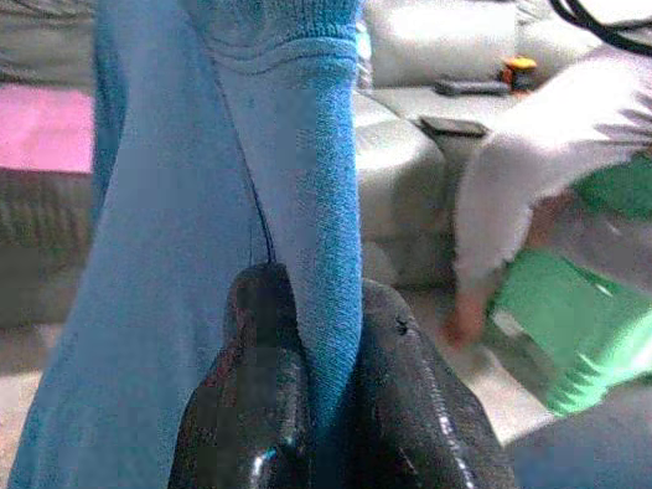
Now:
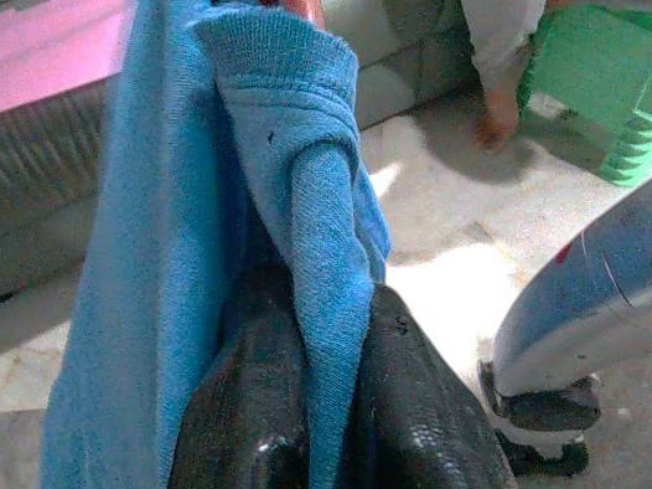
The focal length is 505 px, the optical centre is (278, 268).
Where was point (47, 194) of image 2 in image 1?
[40, 251]
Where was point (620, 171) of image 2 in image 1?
[559, 404]
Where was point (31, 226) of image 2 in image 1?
[11, 275]
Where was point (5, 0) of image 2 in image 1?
[73, 83]
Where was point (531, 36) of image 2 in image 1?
[506, 264]
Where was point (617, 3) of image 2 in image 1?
[579, 261]
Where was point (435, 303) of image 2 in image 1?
hidden
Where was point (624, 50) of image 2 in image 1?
[578, 301]
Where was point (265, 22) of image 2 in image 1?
moved
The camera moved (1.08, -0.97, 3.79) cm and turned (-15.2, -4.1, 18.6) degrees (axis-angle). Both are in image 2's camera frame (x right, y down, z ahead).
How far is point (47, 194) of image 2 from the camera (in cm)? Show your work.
In image 1: (40, 251)
Lens distortion: small
Without the rotation = (40, 251) rotated by (15.2, 4.1, -18.6) degrees = (63, 190)
Parallax in x = 63 - 47 = 16 px
Pixels from centre = 63 - 278 = -215 px
Depth = (focal length * move right - pixels from centre * move ahead) / parallax = (505 * 1.08 - (-215) * 3.79) / 16 = (545.4 - (-814.85)) / 16 = 1360.25 / 16 = 85.0 cm
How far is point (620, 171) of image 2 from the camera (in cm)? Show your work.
In image 1: (559, 404)
Lens distortion: small
Without the rotation = (559, 404) rotated by (15.2, 4.1, -18.6) degrees = (613, 167)
Parallax in x = 613 - 620 = -7 px, too small to triangulate
Depth: about 101.2 cm
